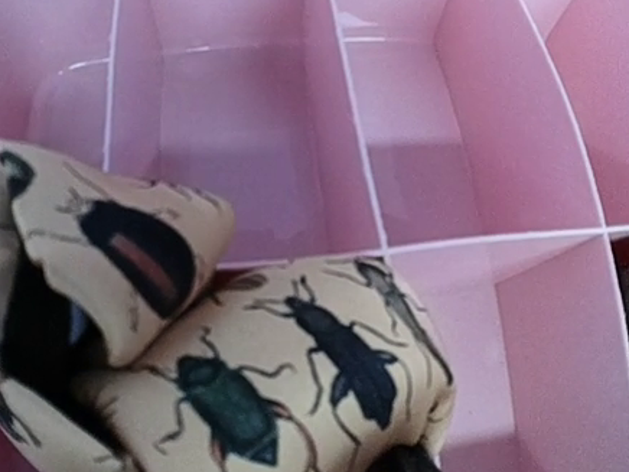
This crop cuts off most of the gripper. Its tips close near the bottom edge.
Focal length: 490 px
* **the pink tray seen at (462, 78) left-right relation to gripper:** Right.
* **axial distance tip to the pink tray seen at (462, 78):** 0.116 metres.
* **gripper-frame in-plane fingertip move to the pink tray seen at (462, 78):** 0.063 metres to the right, then 0.064 metres up.
